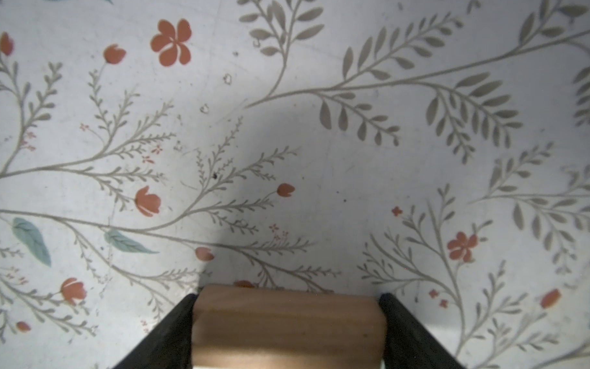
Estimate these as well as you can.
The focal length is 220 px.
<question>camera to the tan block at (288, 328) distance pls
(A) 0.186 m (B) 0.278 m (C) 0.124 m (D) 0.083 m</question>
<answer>(D)</answer>
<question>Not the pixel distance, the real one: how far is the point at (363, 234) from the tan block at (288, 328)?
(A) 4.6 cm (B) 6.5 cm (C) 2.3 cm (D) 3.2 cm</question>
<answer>(A)</answer>
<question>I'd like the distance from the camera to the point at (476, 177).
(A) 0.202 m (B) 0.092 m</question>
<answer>(B)</answer>
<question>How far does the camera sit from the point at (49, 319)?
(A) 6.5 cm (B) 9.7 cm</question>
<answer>(B)</answer>
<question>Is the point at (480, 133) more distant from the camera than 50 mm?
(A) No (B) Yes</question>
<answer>(B)</answer>
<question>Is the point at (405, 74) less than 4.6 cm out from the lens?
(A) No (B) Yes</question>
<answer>(A)</answer>
